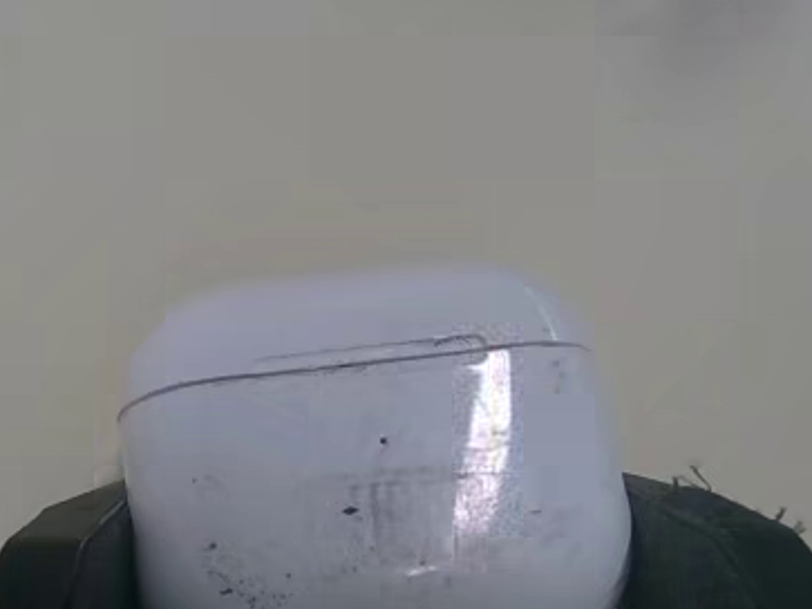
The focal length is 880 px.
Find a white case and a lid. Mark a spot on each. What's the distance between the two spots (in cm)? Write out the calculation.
White case: pixel (376, 475), depth: about 8.2 cm
Lid: pixel (341, 319), depth: about 8.9 cm
Offset across the image: about 1.6 cm
Depth offset = 8.9 - 8.2 = 0.7 cm
Straight-line distance = sqrt(offset across the image^2 + depth offset^2) = sqrt(1.6^2 + 0.7^2) = 1.7 cm
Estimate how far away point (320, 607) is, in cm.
8.1
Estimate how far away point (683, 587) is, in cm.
7.9
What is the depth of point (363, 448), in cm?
8.3
